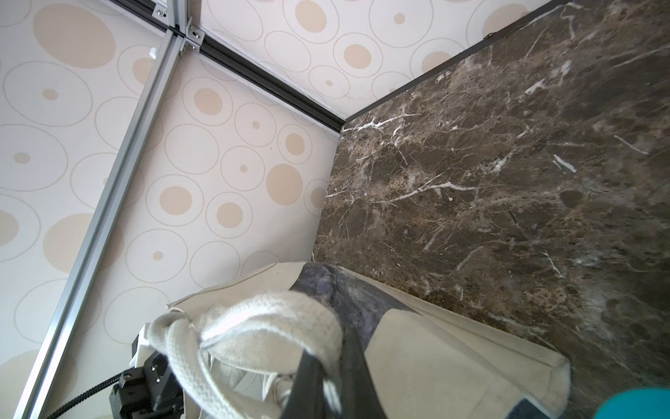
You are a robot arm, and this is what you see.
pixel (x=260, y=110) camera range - 0.611 m.
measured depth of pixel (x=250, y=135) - 0.595 m.
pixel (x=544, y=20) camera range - 0.289 m.
